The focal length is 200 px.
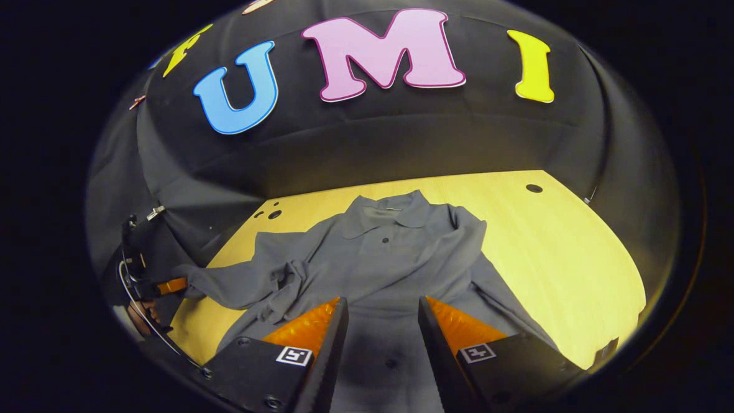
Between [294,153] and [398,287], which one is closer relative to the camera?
[398,287]

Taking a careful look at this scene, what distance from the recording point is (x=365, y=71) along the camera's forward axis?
1.232 feet

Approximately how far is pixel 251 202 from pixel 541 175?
3.683 ft

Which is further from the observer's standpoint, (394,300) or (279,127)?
(279,127)

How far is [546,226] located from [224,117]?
3.056ft

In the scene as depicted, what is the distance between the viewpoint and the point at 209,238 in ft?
2.23

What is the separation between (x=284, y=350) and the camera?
0.06 metres

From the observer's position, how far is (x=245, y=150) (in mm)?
559

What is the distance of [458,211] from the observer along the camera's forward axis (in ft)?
1.31

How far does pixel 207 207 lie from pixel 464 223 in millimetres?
861

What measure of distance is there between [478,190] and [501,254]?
267mm

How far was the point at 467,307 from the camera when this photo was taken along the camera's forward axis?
22.6 cm

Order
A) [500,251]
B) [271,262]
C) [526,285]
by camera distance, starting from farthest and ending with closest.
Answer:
1. [271,262]
2. [500,251]
3. [526,285]

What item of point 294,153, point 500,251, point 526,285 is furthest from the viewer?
point 294,153

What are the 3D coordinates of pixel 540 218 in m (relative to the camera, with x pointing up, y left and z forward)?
(-0.024, -0.410, 0.342)

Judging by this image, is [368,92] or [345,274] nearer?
[345,274]

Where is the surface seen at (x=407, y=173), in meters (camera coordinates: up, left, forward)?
(0.120, -0.128, 0.624)

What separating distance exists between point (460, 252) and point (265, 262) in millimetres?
403

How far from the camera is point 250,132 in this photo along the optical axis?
1.667ft

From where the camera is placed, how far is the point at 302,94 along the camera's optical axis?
0.43m

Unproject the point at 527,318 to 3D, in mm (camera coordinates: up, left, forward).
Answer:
(-165, -211, 157)

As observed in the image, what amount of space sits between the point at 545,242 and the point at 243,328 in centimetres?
61.4

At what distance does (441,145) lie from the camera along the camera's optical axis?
1.733 ft
